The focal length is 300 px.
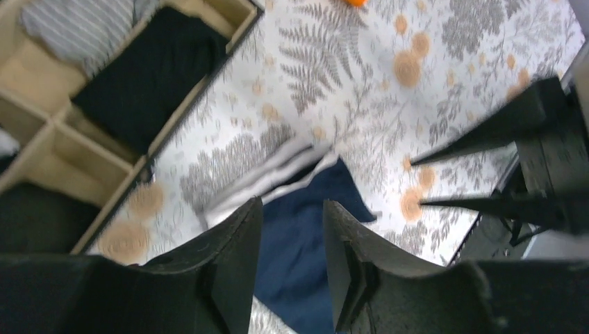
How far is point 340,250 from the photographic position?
92 mm

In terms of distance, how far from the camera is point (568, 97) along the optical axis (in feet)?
0.51

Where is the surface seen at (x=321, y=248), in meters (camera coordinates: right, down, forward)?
(0.028, 0.085, 0.329)

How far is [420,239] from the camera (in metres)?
0.39

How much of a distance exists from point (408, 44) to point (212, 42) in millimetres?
272

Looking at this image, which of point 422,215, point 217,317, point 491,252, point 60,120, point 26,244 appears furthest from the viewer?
point 491,252

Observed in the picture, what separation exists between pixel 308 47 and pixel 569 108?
23.4cm

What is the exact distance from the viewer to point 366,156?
354 mm

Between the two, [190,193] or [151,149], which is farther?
[190,193]

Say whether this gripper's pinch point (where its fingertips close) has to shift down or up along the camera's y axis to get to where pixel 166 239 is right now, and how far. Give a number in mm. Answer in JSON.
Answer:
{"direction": "down", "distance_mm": 43}

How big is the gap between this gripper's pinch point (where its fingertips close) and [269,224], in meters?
0.16

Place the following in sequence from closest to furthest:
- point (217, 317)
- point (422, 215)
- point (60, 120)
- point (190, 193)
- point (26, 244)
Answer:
point (217, 317)
point (26, 244)
point (60, 120)
point (190, 193)
point (422, 215)

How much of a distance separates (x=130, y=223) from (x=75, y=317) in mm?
259

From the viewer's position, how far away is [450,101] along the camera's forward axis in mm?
408

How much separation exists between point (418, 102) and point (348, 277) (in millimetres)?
359

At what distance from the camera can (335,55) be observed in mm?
334

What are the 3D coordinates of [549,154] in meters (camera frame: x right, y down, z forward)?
(0.151, -0.009, 0.177)

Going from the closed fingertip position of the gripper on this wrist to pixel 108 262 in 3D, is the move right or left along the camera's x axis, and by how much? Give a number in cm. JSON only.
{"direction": "left", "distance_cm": 2.0}

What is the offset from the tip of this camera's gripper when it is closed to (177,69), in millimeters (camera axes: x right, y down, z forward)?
(-82, -90, 61)

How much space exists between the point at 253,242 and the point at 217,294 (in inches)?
2.08

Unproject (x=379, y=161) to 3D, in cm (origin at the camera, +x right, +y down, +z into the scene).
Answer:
(10.1, -1.0, 36.2)

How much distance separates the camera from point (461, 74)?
416 millimetres

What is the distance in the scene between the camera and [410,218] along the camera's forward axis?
1.257 ft

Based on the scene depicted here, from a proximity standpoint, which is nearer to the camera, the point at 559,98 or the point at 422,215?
the point at 559,98

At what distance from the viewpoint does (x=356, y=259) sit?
75mm

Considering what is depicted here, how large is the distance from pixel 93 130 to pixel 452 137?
41.5cm

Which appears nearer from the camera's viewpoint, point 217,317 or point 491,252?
point 217,317
